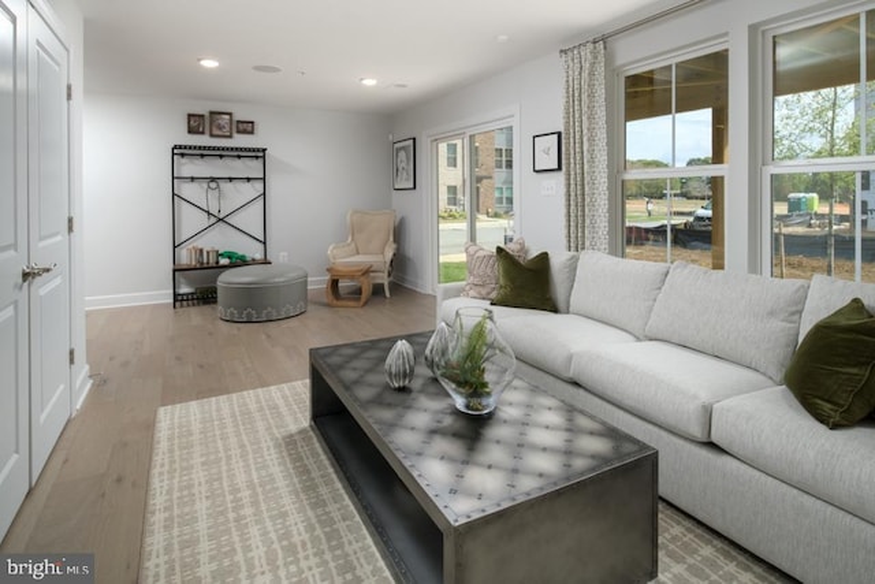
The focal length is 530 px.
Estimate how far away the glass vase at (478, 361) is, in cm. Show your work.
Opposite edges: (473, 306), (473, 414)
Actual size ≈ 36.2 cm
Size in pixels = 414 − 306 = 108 px
Distance from the camera = focal length × actual size ÷ size in pixels = 530 × 36.2 ÷ 108 = 177.6 cm
